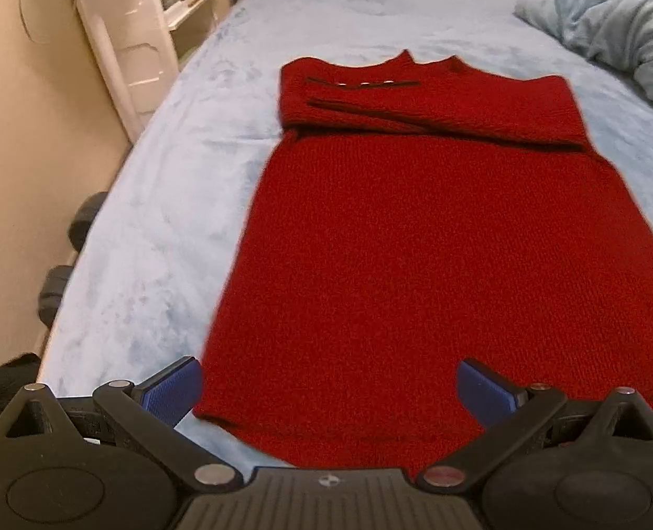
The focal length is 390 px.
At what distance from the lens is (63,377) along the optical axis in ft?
0.991

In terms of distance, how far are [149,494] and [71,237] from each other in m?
1.041

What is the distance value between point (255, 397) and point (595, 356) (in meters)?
0.302

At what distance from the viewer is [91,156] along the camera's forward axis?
96.7 centimetres

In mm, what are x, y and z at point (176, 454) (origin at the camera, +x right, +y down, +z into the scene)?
(-29, 37, 65)

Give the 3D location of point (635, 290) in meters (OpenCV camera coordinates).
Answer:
(0.335, 0.029, 0.322)

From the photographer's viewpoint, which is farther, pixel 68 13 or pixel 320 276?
pixel 68 13

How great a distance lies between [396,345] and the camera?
30.9cm

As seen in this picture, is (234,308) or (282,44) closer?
(234,308)

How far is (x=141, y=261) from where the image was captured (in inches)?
14.98

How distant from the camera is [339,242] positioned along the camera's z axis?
0.374 m

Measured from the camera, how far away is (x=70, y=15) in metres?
0.731

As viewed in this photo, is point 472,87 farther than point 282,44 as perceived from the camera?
No

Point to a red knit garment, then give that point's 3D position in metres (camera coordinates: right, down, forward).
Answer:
(438, 252), at (0.108, -0.012, 0.365)

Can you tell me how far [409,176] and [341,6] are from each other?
74.3cm

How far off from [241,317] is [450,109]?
1.262ft

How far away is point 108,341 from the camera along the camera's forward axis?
324 millimetres

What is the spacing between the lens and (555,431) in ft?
0.260
